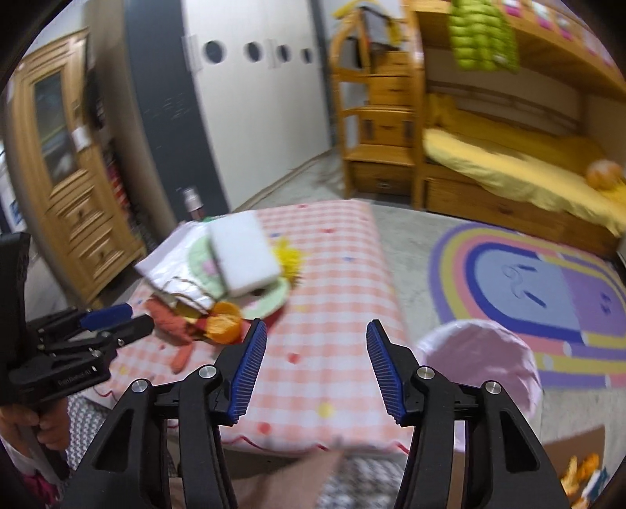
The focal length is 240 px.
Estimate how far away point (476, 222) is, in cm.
111.0
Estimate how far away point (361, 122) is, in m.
1.398
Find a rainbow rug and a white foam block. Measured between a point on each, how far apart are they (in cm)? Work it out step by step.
Rainbow rug: at (513, 269), depth ≈ 80.5 cm
White foam block: at (246, 260), depth ≈ 27.4 cm
Offset in the image plane ≈ 95.6 cm
Depth offset = 80.5 - 27.4 = 53.1 cm
Distance = sqrt(offset in the image plane^2 + depth offset^2) = sqrt(95.6^2 + 53.1^2) = 109.4 cm
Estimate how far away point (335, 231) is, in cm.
41.9
